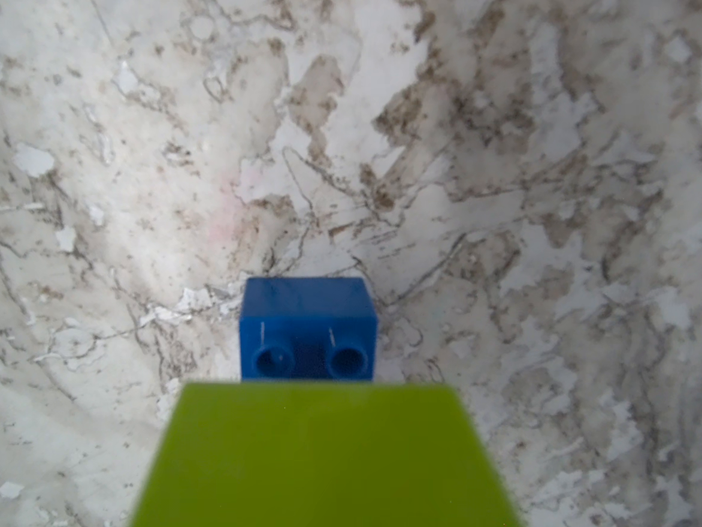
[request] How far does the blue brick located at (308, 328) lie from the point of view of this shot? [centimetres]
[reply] 9.2 centimetres
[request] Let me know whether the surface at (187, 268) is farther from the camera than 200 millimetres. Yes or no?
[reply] no
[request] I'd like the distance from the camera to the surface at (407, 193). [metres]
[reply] 0.103 metres
